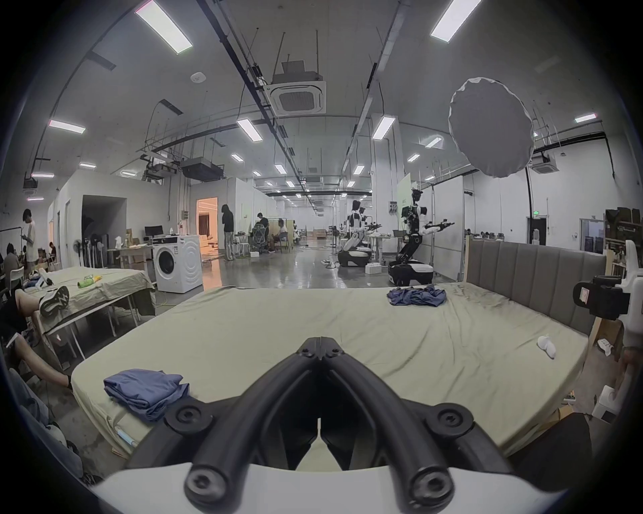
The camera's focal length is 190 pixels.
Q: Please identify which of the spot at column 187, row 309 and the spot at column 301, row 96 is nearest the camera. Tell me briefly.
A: That would be the spot at column 187, row 309.
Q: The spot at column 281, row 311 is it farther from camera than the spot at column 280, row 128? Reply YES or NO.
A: NO.
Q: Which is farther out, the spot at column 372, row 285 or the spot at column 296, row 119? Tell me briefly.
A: The spot at column 296, row 119 lies farther out.
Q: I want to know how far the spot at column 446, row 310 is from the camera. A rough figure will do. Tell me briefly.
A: It's about 0.8 m away.
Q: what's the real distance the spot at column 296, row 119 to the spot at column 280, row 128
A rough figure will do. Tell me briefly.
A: approx 0.8 m
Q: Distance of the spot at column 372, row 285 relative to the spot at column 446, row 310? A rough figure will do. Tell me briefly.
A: The distance is about 2.1 m.
